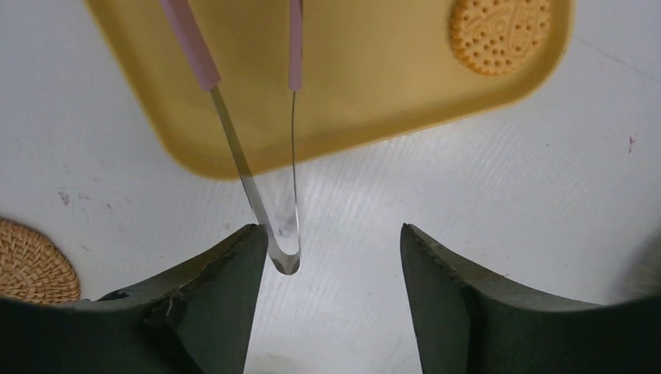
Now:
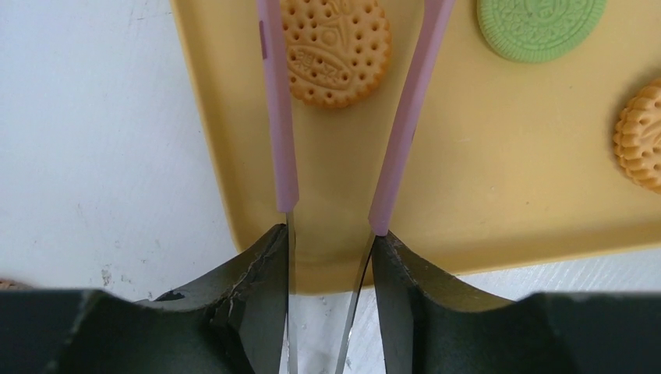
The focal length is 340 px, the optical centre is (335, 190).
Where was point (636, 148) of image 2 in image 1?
[461, 40]
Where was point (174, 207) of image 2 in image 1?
[108, 130]
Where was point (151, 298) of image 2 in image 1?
[111, 208]
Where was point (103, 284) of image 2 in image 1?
[63, 204]
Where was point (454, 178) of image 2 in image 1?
[335, 76]
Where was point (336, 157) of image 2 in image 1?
[238, 69]
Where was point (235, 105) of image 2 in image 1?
[138, 32]
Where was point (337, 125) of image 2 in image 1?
[234, 41]
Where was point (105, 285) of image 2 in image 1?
[66, 204]
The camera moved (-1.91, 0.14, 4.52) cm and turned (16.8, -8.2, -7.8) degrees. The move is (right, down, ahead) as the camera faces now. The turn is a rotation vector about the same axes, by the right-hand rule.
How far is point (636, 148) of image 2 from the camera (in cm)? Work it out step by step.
Match in image 1: (461, 40)
Lens distortion: small
Corrected for the turn = (461, 40) rotated by (-16.8, 8.2, 7.8) degrees = (521, 163)
Shift in x = 521 - 636 = -115 px
Pixels from centre = 521 - 335 = 186 px
Depth = (focal length · move right - pixels from centre · move ahead) / shift = (340 · (-1.91) - 186 · 4.52) / (-115) = (-649.4 - 840.72) / (-115) = -1490.12 / (-115) = 13.0 cm
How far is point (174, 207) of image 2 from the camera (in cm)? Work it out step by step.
Match in image 1: (108, 130)
Lens distortion: small
Corrected for the turn = (108, 130) rotated by (-16.8, 8.2, 7.8) degrees = (179, 207)
Shift in x = 179 - 174 = 5 px, too small to triangulate
Depth by eye ≈ 16.3 cm
